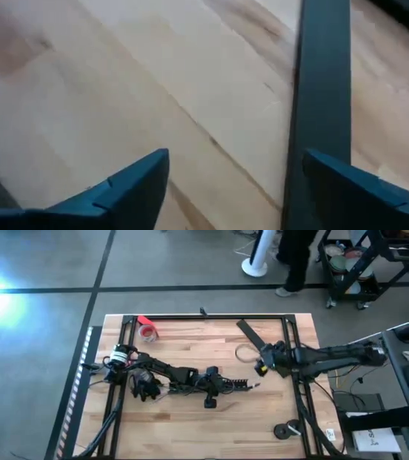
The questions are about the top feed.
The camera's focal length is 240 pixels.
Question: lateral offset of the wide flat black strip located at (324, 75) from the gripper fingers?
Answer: Right: 0.083m.

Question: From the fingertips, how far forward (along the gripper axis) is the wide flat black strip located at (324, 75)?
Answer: 0.122m.

